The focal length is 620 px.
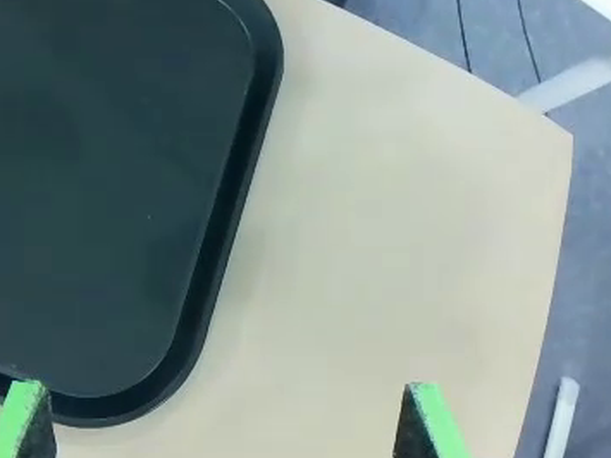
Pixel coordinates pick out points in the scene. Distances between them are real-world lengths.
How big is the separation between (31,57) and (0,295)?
0.422ft

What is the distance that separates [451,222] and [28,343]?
0.258 meters

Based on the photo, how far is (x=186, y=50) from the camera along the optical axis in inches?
13.25

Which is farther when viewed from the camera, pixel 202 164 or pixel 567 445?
pixel 567 445

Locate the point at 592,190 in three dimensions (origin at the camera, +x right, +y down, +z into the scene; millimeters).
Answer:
(784, -98, 1571)

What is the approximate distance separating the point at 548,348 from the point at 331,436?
4.185 ft

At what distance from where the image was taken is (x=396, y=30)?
1416 mm

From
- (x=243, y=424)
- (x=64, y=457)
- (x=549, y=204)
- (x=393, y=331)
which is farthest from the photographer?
(x=549, y=204)

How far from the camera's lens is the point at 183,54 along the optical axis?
33.6 cm

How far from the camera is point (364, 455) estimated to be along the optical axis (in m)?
0.344

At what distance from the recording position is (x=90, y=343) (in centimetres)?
29.7

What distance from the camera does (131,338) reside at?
1.000 feet

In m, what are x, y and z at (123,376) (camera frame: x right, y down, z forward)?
(-0.091, 0.075, 0.300)

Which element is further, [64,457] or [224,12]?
[224,12]

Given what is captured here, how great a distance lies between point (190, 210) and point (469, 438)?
22.2 cm

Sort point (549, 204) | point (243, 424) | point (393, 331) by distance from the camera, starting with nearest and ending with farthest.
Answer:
point (243, 424)
point (393, 331)
point (549, 204)

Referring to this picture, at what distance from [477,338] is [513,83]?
128.9cm

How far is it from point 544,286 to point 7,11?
1.248ft

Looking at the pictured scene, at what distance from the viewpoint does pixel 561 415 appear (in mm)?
1424

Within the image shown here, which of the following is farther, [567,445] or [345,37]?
[567,445]

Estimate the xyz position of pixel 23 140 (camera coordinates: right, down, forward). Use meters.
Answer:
(-0.146, -0.046, 0.298)

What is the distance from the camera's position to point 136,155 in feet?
1.047

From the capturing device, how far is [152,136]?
0.324 metres
